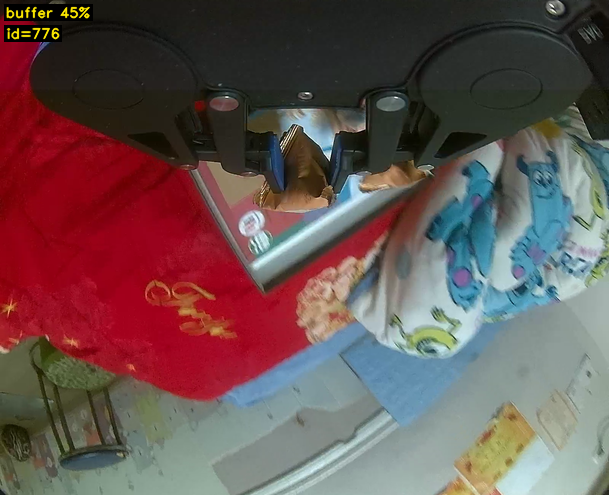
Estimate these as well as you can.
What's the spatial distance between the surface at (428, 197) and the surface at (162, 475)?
1345 mm
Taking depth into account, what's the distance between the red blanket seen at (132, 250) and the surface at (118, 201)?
57 mm
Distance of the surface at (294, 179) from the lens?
135 mm
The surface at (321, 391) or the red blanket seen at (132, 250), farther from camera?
The surface at (321, 391)
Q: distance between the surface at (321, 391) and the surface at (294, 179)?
1022 mm
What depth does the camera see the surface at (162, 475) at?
800 mm
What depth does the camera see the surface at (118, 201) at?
171 mm
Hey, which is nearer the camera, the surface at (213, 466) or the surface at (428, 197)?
The surface at (428, 197)
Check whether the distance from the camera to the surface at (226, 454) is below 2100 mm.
Yes
